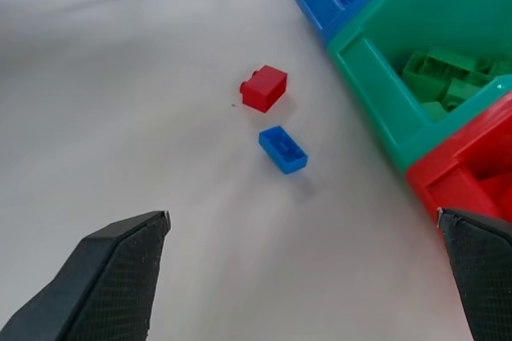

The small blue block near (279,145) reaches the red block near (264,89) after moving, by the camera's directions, 1.0 cm to the left, 4.0 cm up and 2.7 cm forward.
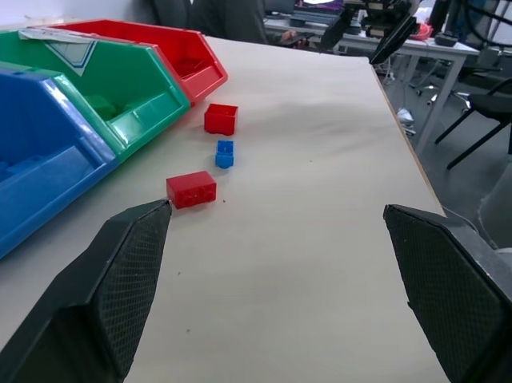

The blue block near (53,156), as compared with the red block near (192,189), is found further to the left in the image.
